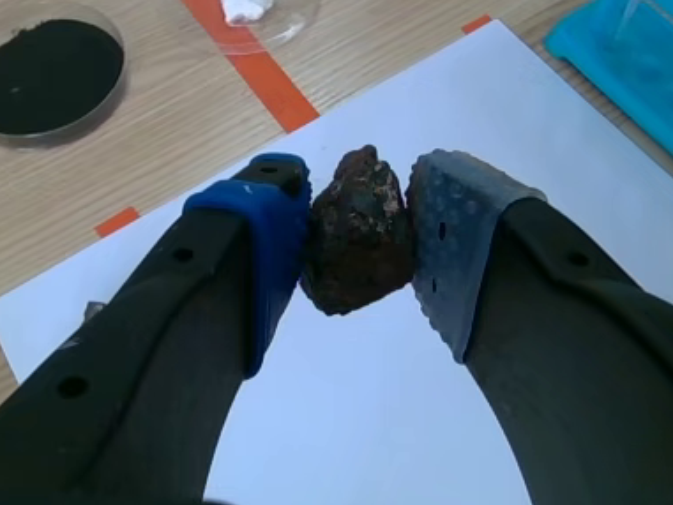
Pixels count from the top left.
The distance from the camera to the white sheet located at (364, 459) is 26.7 centimetres.
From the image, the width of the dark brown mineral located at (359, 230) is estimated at 2.0 centimetres.
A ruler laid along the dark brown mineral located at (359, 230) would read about 3.0 centimetres.
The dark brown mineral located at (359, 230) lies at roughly 12.7 centimetres from the camera.
